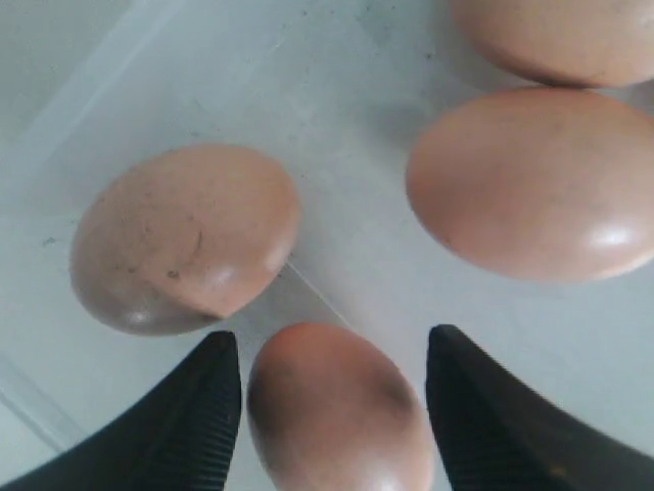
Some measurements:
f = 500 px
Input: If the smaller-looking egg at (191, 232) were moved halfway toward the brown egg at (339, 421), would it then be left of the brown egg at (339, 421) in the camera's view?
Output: yes
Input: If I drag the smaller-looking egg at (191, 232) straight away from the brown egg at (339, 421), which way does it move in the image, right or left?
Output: left
